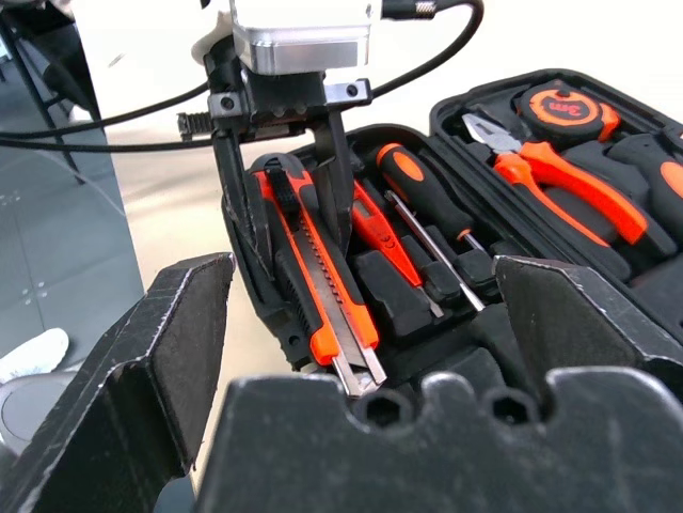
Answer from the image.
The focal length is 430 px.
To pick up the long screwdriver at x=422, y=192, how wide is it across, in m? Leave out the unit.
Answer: 0.021
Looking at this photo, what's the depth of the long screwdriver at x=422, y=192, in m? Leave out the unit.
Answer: 0.255
